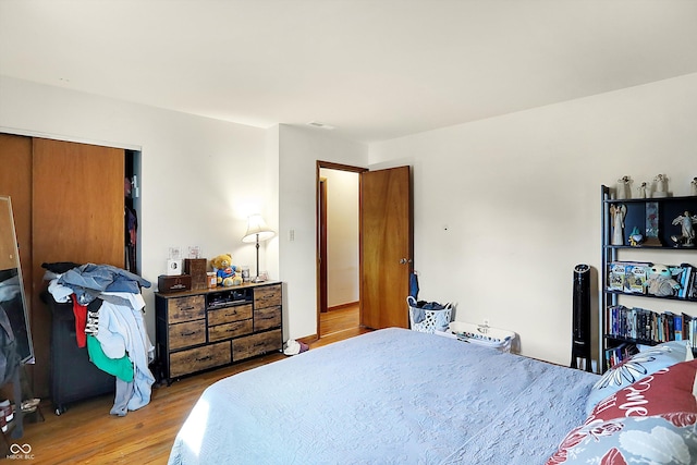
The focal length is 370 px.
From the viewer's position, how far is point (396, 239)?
15.0ft

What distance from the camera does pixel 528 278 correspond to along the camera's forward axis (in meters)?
3.59

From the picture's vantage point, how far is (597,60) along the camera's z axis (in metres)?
2.51

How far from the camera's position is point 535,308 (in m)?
3.54

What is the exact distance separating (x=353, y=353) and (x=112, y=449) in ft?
5.19

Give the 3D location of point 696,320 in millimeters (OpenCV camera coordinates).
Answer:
(2372, 601, 2535)

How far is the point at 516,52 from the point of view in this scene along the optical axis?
239 cm

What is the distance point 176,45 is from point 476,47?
183 cm

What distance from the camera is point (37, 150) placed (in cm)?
286

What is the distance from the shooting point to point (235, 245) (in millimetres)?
3994

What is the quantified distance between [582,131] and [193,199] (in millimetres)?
3636

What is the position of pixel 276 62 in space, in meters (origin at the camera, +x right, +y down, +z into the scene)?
(-0.49, -1.14, 2.50)

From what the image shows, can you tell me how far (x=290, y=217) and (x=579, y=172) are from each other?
2839 mm

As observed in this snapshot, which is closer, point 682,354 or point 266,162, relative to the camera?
point 682,354

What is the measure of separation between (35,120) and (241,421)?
288 centimetres

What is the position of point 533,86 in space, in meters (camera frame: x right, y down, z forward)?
(1.47, -1.16, 2.96)

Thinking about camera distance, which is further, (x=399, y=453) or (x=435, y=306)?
(x=435, y=306)

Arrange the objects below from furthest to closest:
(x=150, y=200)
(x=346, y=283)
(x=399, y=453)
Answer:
(x=346, y=283) → (x=150, y=200) → (x=399, y=453)

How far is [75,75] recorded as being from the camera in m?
2.70

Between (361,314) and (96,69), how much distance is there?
3.84 metres

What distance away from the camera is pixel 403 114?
12.2 feet

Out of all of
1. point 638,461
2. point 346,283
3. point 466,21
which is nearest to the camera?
point 638,461

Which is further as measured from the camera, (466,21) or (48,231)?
(48,231)
